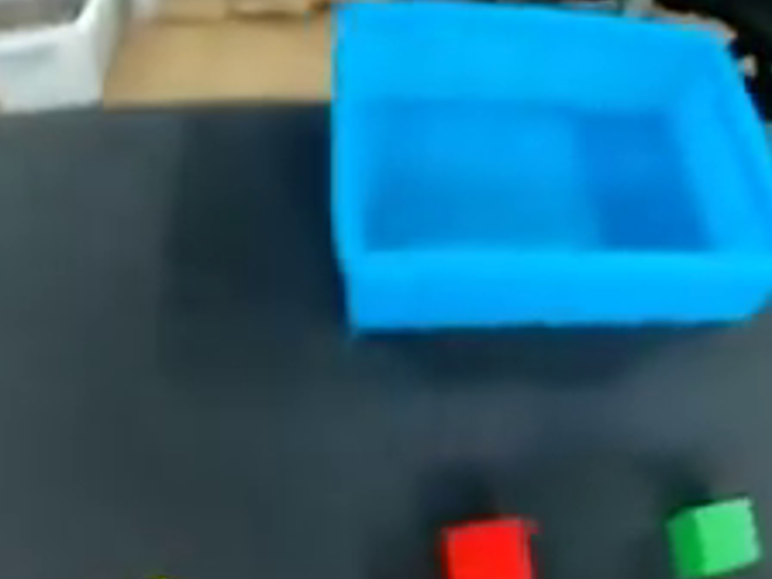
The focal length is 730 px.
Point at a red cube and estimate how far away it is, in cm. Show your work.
Location: (487, 553)
Edge pixels: (446, 561), (532, 561)
Apparent span = 532 - 446 = 86 px
Actual span ~ 3.5 cm
Distance from the camera = focal length * actual span / apparent span = 730 * 3.5 / 86 = 29.7 cm
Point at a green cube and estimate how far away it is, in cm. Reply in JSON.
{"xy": [715, 535], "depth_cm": 30.2}
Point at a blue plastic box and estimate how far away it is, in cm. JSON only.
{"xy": [539, 167], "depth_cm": 41.2}
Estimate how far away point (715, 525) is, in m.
0.303
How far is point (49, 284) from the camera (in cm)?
33.0
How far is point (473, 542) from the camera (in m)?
0.285
